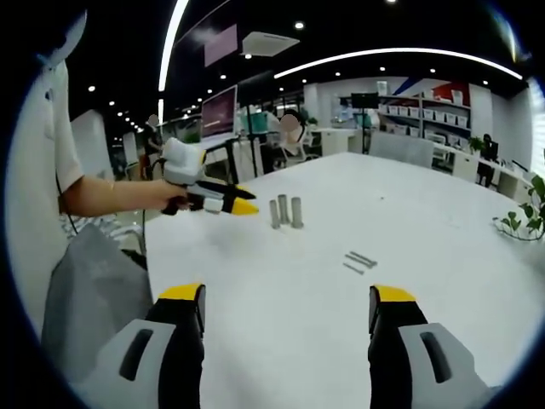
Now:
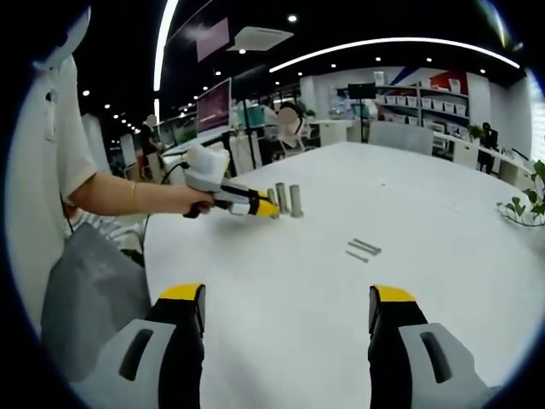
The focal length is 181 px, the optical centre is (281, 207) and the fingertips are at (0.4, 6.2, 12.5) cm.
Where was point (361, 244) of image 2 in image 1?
[357, 257]
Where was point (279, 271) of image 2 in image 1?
[279, 279]
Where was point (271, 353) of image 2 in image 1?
[270, 356]
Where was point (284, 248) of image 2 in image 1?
[284, 257]
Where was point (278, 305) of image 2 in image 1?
[277, 311]
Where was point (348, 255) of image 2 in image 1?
[345, 267]
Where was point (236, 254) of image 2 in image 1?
[236, 260]
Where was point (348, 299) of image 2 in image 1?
[344, 308]
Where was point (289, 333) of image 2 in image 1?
[288, 338]
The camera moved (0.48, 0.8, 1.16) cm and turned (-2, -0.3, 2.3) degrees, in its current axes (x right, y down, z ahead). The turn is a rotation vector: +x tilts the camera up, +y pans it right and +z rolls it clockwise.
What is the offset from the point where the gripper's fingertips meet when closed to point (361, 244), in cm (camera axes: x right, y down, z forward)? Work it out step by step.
In image 1: (357, 257)
Lens distortion: small
With the camera's turn undone = (357, 257) rotated by (2, 0.3, -2.3) degrees = (359, 247)
Shift in y = 247 - 244 = 3 px, too small to triangulate
Depth ≈ 26.7 cm
Right of the camera ≈ 12.9 cm
Down from the camera ≈ 6.0 cm
From the fingertips = (right, down, depth) - fingertips = (12.9, 6.0, 26.7) - (0.4, 6.2, 12.5) = (12.5, -0.2, 14.2) cm
Is that point where the fingertips would close? no
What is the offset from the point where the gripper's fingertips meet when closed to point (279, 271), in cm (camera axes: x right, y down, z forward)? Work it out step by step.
In image 1: (279, 279)
Lens distortion: small
With the camera's turn undone = (279, 279) rotated by (2, 0.3, -2.3) degrees = (283, 272)
Shift in x = 283 - 279 = 4 px, too small to triangulate
Depth ≈ 24.6 cm
Right of the camera ≈ -0.3 cm
Down from the camera ≈ 9.0 cm
From the fingertips = (right, down, depth) - fingertips = (-0.3, 9.0, 24.6) - (0.4, 6.2, 12.5) = (-0.7, 2.8, 12.1) cm
Is that point where the fingertips would close? no
